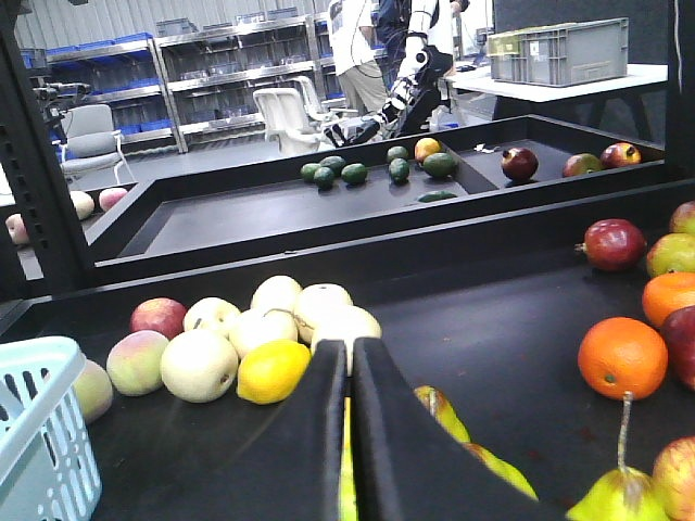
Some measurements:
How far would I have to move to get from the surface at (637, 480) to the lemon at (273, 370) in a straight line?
36.6 centimeters
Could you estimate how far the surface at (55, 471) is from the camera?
43.9 centimeters
